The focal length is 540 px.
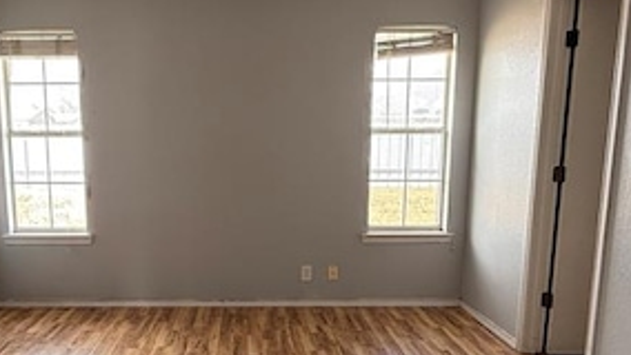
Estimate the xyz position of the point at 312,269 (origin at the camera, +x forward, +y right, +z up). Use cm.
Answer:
(455, -5, -79)

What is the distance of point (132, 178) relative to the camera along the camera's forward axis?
14.2ft

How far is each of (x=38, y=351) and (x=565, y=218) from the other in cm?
348

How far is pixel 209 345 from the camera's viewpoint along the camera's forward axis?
11.6 ft

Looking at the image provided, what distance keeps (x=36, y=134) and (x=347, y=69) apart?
2.58 metres

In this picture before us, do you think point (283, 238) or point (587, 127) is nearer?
point (587, 127)

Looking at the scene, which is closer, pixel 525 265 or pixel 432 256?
pixel 525 265

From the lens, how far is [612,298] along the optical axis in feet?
9.21

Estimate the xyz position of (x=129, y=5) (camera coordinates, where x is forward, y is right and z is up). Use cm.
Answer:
(425, -147, 133)

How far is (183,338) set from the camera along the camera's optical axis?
3653 millimetres

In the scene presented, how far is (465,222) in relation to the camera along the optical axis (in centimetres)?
464

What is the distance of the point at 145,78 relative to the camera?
4287mm

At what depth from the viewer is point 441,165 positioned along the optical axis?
4.69 metres

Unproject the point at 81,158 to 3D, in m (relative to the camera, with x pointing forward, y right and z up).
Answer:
(4.30, -1.95, 0.15)

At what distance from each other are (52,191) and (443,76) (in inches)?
132

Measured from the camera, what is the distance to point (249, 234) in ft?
14.6

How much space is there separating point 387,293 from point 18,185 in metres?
3.24

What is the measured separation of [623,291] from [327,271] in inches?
90.0

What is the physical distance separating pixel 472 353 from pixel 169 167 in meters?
2.63

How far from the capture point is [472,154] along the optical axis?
4591 mm
